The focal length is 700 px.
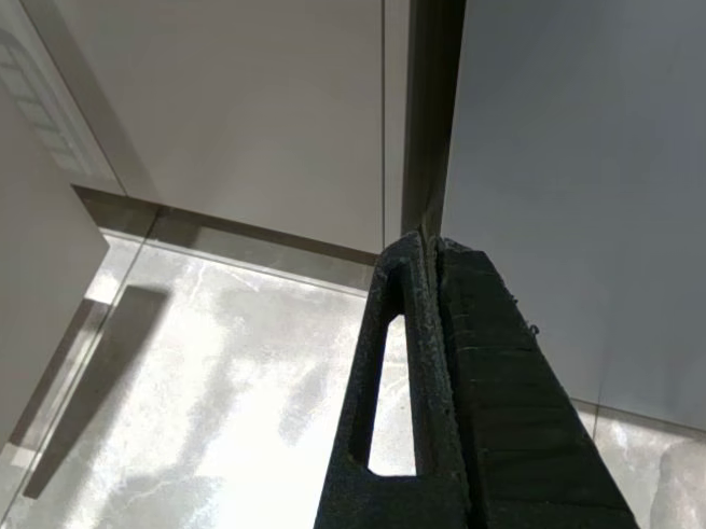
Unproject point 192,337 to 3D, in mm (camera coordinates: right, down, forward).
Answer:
(-195, 90, 855)

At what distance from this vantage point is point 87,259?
2.524 feet

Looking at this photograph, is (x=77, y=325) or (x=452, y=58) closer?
(x=452, y=58)

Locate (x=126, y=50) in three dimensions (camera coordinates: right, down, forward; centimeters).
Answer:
(-19.4, -18.4, 60.8)

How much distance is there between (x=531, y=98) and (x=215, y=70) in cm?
29.3

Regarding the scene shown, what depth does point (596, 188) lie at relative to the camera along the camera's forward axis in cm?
46.0

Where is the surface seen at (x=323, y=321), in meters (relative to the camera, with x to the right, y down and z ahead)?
(-0.035, 0.071, 0.861)

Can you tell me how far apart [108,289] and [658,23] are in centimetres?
73.1

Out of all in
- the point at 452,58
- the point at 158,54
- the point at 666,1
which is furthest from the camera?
the point at 158,54

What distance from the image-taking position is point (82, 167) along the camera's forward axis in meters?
0.808

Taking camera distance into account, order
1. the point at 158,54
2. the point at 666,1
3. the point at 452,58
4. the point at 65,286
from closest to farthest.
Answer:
the point at 666,1
the point at 452,58
the point at 158,54
the point at 65,286

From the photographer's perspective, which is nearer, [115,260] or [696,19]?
[696,19]

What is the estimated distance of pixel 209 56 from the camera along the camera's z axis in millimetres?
584

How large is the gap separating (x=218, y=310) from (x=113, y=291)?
0.138 m

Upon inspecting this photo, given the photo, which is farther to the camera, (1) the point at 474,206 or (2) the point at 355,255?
(2) the point at 355,255

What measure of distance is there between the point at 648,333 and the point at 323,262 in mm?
422

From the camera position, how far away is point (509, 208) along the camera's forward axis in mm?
510

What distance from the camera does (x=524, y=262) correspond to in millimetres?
561

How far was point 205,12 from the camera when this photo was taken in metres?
0.542

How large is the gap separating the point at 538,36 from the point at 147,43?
352 millimetres

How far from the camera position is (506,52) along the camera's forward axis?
1.286ft

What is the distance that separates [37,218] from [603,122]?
1.700ft

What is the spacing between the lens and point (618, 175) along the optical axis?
1.457 feet
